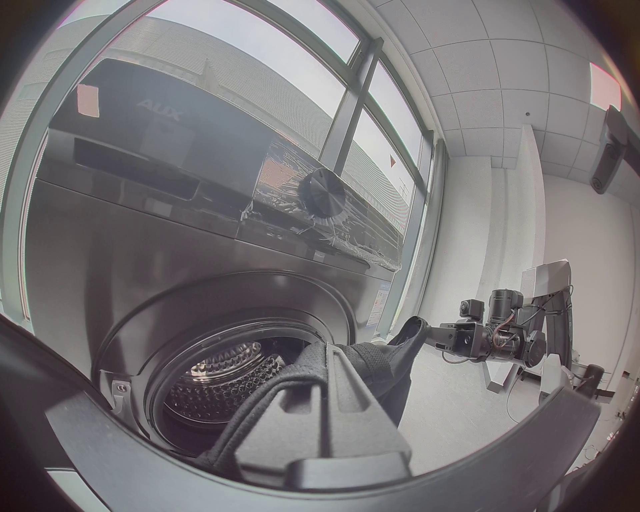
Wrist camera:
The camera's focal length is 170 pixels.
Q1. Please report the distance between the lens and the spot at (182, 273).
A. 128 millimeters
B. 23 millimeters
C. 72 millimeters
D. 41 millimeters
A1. A. 128 millimeters

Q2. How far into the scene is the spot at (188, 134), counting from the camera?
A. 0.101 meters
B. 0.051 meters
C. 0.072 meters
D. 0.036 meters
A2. A. 0.101 meters

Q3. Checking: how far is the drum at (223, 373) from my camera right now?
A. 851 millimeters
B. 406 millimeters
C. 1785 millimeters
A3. B. 406 millimeters

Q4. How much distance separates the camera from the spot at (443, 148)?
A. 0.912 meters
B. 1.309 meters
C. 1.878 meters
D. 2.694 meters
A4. C. 1.878 meters

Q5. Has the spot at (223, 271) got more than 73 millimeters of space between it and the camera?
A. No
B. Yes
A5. B. Yes

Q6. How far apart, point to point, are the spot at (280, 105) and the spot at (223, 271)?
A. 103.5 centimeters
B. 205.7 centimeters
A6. A. 103.5 centimeters

